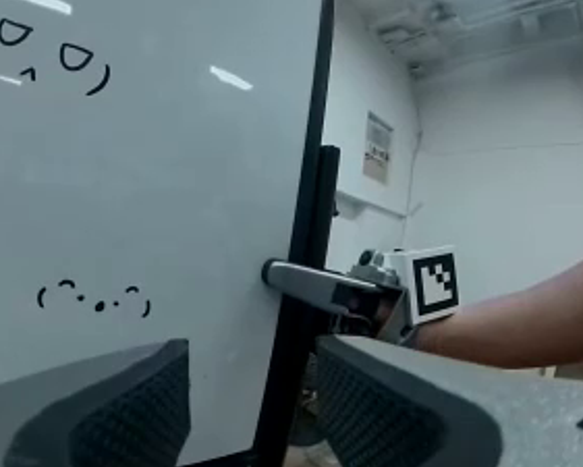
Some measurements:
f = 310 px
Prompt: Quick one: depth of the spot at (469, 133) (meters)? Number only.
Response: 2.765

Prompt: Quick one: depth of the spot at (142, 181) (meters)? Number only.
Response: 0.194

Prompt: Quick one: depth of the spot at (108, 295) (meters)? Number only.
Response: 0.186

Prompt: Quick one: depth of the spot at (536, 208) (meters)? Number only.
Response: 2.322

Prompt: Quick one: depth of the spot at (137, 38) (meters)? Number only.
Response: 0.176

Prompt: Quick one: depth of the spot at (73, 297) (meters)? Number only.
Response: 0.171

